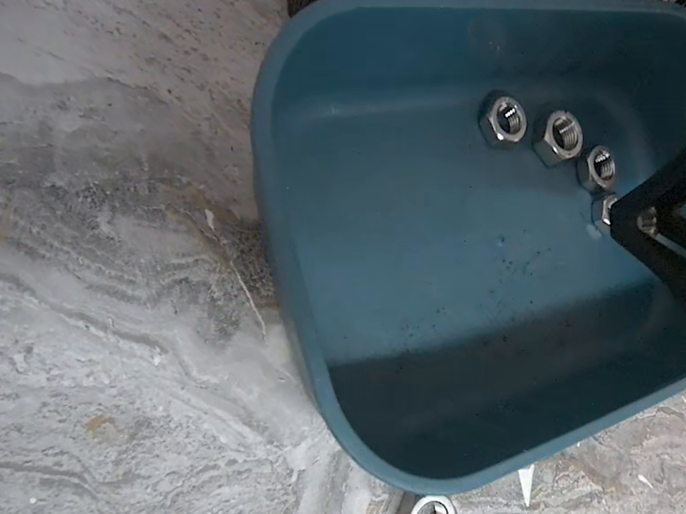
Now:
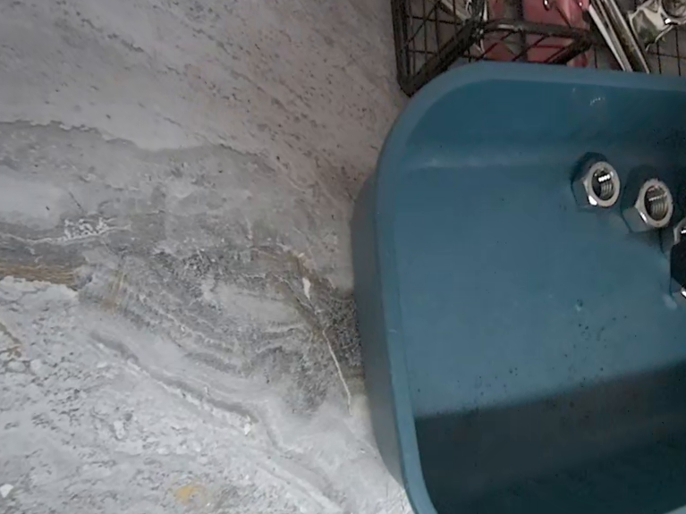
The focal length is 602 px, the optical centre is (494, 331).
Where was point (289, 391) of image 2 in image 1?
[199, 321]
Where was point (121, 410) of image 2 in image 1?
[20, 343]
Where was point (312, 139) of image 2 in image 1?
[204, 73]
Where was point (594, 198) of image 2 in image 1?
[501, 133]
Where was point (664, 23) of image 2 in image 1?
out of view
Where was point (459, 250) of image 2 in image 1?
[367, 179]
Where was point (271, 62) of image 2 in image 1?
out of view
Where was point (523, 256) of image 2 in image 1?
[435, 184]
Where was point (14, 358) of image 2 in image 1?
out of view
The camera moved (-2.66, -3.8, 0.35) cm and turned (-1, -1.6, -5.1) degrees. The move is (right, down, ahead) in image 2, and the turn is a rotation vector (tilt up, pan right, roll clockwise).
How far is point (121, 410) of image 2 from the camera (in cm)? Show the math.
In image 1: (20, 343)
Lens distortion: small
Without the rotation = (20, 343) rotated by (1, 1.6, 5.1) degrees = (48, 292)
Disparity in y = 292 − 410 = -118 px
Pixels from centre = 292 − 331 = -39 px
Depth = (focal length × move down − pixels from centre × move ahead) / disparity = (602 × (-3.8) − (-39) × 0.35) / (-118) = (-2287.6 − (-13.65)) / (-118) = -2273.95 / (-118) = 19.3 cm
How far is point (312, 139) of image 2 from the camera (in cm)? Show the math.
In image 1: (204, 73)
Lens distortion: small, but non-square pixels can throw off triangulation
Estimated depth ≈ 22.9 cm
